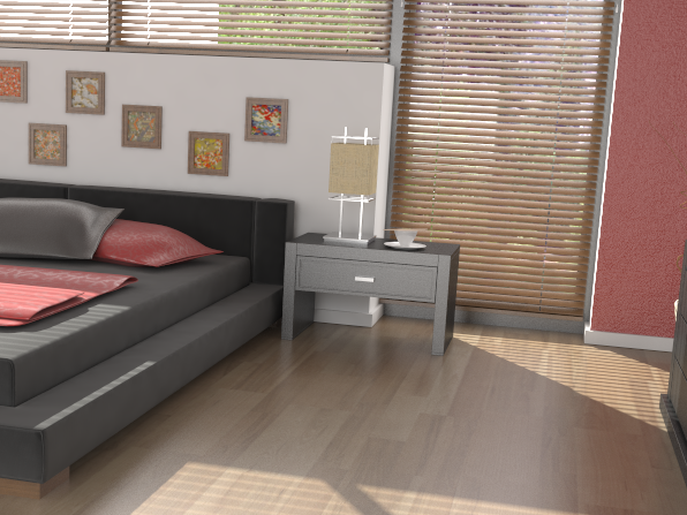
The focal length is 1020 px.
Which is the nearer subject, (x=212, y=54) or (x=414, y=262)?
(x=414, y=262)

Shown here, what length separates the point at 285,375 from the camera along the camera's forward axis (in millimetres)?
3804

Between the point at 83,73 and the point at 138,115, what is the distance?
0.34 meters

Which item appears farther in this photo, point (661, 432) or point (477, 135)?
point (477, 135)

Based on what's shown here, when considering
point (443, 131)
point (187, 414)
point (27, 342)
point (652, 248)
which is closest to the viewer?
point (27, 342)

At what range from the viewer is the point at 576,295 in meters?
4.84

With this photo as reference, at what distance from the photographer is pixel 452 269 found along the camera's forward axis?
4316 millimetres

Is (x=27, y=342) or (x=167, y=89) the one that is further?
(x=167, y=89)

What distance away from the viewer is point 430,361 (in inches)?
163

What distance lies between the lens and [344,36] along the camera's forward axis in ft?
16.1

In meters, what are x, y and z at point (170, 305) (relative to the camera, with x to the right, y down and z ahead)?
(-0.62, 0.17, 3.66)

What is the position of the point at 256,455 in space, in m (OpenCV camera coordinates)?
(-0.25, 0.57, 2.90)

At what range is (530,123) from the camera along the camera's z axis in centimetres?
483

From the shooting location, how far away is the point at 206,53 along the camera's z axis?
5.03m

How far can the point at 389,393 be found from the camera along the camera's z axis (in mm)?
3634

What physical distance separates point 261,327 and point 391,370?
0.62 metres

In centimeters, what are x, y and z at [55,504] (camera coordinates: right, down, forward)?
(-70, 60, 246)

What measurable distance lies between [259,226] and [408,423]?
160 cm

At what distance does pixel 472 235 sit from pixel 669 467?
6.71ft

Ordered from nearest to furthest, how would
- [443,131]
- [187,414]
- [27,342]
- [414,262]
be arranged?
[27,342] → [187,414] → [414,262] → [443,131]

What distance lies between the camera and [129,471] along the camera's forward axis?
271 cm

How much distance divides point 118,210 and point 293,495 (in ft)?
7.15

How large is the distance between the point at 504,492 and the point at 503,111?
2.46m
